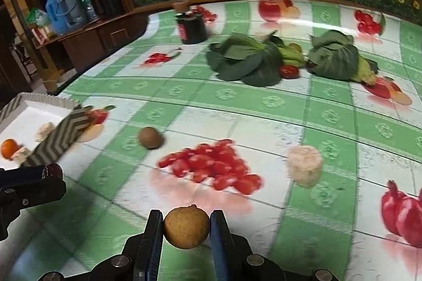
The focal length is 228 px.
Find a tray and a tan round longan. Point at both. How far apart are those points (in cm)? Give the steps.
Tray: at (51, 141), depth ≈ 24.1 cm
Tan round longan: at (187, 227), depth ≈ 10.8 cm
Gap in the image plane ≈ 16.8 cm
Depth gap = 24.1 - 10.8 = 13.3 cm
Distance = √(gap in the image plane² + depth gap²) = √(16.8² + 13.3²) = 21.4 cm
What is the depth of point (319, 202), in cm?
14.6
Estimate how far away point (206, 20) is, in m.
0.458
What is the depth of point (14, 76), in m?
2.718
